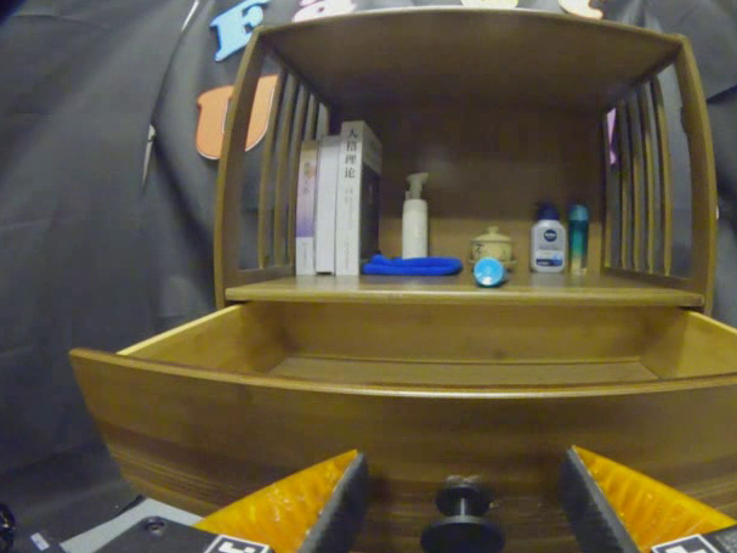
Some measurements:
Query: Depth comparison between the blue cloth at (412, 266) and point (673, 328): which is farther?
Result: The blue cloth at (412, 266).
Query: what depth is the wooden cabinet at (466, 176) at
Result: Around 69 centimeters.
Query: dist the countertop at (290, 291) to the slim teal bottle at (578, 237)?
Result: Around 51 centimeters.
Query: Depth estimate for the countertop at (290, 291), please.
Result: Around 42 centimeters.
